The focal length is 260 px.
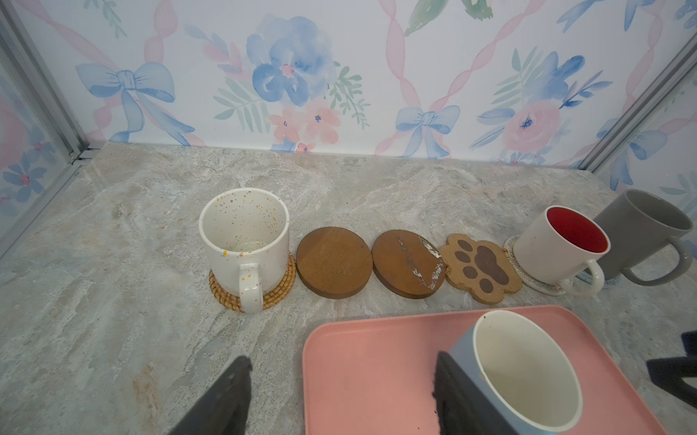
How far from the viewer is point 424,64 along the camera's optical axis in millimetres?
498

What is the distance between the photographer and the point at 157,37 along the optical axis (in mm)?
399

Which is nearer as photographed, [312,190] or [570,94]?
[312,190]

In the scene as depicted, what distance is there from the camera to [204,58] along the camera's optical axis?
0.43 m

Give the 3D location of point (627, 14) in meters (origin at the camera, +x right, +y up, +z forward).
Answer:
(0.519, 0.354, 0.506)

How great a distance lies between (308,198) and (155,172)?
0.852ft

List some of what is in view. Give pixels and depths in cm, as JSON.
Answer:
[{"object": "red-lined white mug", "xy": [551, 251], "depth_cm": 37.5}, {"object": "plain brown coaster", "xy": [334, 262], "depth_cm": 35.6}, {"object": "paw-print coaster", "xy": [481, 268], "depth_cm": 40.6}, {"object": "scratched brown coaster", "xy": [407, 268], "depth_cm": 37.3}, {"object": "speckled cream mug", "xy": [244, 239], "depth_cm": 33.9}, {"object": "rattan coaster", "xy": [277, 297], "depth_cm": 31.6}]

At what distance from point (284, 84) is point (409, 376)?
0.47 meters

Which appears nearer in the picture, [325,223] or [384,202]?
[325,223]

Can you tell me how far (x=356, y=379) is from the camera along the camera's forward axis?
0.27 metres

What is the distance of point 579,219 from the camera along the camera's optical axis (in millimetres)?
405

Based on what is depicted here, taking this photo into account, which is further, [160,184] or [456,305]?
[160,184]

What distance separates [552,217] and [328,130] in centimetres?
41.7

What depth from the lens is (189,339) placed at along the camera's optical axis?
27.3 centimetres

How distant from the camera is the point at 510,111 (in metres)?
0.59

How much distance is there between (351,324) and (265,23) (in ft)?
1.46

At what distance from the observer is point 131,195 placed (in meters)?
0.39

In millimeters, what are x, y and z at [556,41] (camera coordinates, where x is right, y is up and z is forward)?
(397, 317, 514)
